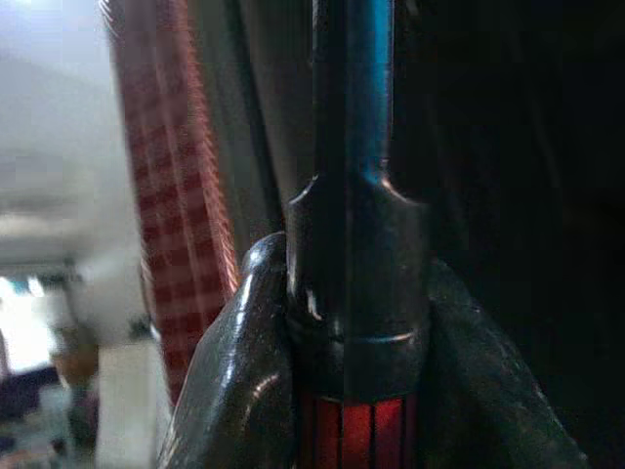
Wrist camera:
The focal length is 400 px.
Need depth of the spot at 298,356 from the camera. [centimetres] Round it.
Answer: 6 cm
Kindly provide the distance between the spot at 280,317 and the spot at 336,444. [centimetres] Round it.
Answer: 2 cm
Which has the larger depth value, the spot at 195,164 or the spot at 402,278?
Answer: the spot at 195,164
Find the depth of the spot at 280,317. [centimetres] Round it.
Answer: 7 cm
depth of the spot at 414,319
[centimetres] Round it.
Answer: 6 cm
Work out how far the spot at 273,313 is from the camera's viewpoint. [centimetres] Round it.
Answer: 6 cm
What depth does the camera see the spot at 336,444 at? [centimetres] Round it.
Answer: 6 cm
